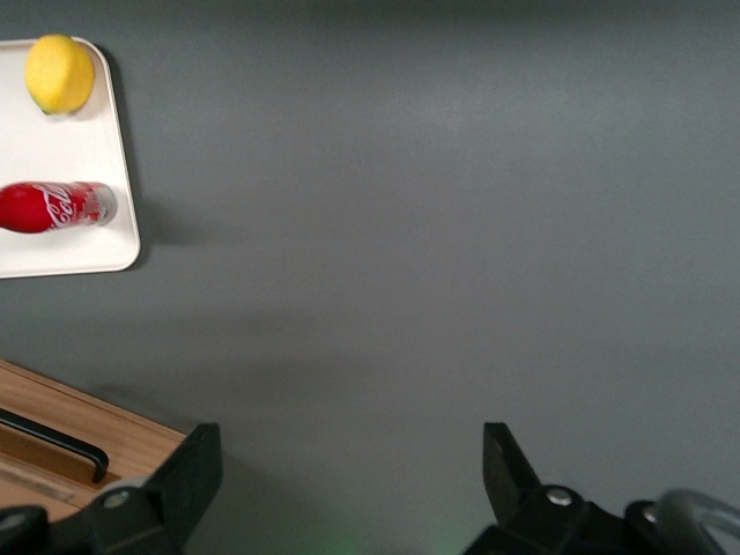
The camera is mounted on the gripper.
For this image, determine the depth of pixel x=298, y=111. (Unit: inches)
20.2
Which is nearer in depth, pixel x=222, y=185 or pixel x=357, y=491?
pixel x=222, y=185
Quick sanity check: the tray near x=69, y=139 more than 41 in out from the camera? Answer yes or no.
no
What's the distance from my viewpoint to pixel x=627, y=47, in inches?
19.8
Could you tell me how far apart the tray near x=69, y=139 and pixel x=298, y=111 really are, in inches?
10.7
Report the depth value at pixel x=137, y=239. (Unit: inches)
21.3
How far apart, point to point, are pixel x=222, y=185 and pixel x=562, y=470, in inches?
23.0
